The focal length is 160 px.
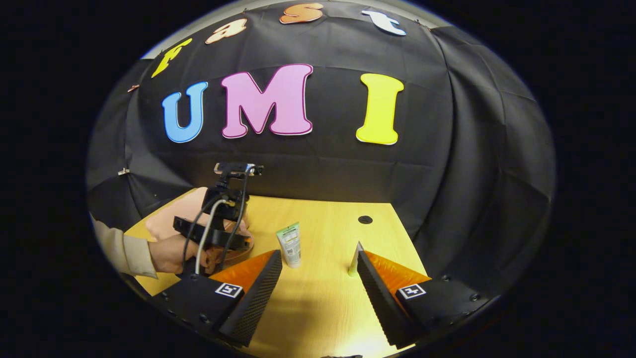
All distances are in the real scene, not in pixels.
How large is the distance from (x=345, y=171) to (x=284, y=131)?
0.278 meters

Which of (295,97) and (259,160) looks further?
(259,160)

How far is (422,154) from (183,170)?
117.0 cm

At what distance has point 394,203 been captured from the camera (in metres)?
0.652

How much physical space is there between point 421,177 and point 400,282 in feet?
2.103

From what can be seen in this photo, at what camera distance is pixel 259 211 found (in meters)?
0.615

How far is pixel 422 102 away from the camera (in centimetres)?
44.4

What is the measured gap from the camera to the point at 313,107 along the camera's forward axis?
0.478 m

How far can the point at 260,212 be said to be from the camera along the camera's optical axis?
0.603 meters

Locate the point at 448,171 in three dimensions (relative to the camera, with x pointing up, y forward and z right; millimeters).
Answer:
(61, 530, 575)

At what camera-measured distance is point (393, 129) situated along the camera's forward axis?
50.5 centimetres

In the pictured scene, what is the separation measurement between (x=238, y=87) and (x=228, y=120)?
5.90 inches

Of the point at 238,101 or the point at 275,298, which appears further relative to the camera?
the point at 238,101

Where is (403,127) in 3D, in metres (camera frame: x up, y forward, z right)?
(0.238, 0.498, 0.315)

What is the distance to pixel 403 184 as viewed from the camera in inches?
23.77

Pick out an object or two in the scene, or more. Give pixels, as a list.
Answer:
- pale yellow wood-grain worktop [318,308]

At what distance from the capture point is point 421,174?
57.5 centimetres

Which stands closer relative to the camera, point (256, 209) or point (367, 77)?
point (367, 77)
